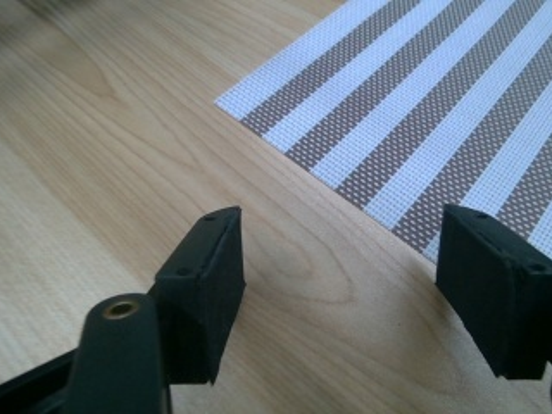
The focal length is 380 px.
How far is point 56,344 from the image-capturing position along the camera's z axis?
10.6cm

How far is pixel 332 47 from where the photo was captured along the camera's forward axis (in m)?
0.156

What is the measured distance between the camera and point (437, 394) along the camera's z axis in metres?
0.091

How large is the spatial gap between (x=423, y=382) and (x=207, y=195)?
0.084 metres

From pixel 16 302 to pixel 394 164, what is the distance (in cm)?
12.2

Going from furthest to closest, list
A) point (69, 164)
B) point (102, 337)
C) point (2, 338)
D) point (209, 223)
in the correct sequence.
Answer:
point (69, 164) → point (2, 338) → point (209, 223) → point (102, 337)

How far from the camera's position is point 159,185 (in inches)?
5.06

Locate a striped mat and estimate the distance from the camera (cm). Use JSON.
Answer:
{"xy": [495, 111], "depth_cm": 13.4}

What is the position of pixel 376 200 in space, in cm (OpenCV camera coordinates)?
(3.3, -0.2, 11.9)

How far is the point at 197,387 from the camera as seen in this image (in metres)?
0.098

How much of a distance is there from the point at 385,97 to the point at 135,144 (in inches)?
3.69

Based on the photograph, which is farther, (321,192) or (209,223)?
(321,192)

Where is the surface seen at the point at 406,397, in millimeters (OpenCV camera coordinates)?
(33, 48, 92)

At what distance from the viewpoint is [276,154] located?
13.1 cm

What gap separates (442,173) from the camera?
0.401 ft

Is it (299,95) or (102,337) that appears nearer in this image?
(102,337)

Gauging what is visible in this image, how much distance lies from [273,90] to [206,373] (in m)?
0.109

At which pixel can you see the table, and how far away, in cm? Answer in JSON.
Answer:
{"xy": [75, 173], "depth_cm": 13.3}

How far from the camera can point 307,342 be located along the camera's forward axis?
100 millimetres
